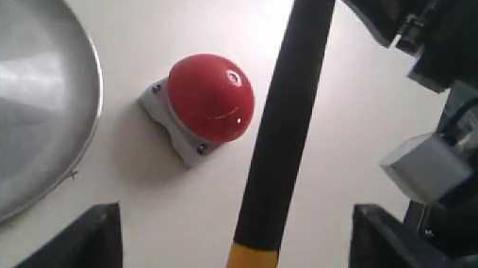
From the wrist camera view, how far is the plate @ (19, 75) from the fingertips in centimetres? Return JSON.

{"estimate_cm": 32}

